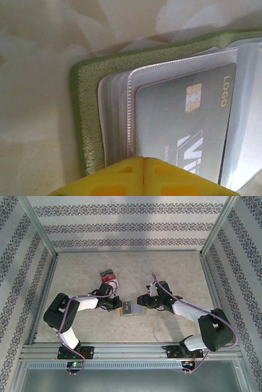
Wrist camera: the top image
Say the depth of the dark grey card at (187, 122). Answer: Approx. 0.103 m
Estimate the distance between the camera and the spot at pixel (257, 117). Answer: Approx. 0.142 m
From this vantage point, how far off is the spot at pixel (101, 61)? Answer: Approx. 0.079 m
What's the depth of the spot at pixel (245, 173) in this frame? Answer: Approx. 0.160 m
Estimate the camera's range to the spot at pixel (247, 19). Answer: Approx. 0.132 m
